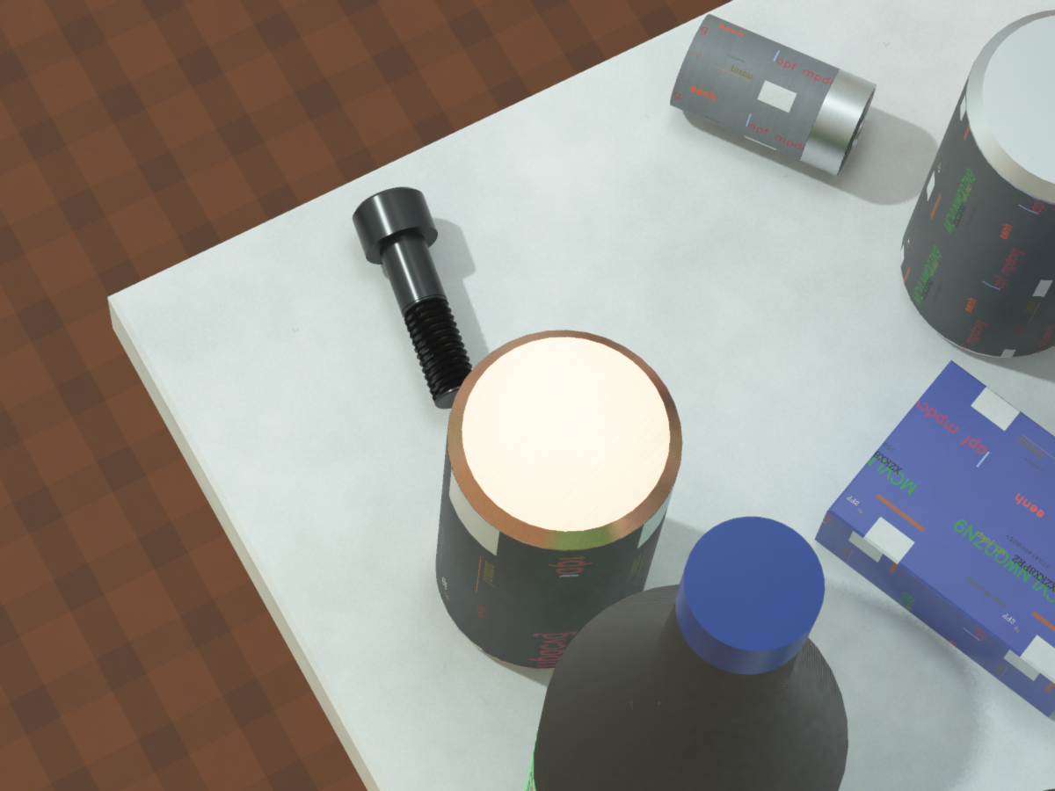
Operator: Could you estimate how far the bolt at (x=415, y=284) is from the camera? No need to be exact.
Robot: 965 mm
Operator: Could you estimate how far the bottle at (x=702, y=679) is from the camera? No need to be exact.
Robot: 660 mm
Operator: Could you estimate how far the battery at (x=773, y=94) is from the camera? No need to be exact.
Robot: 985 mm
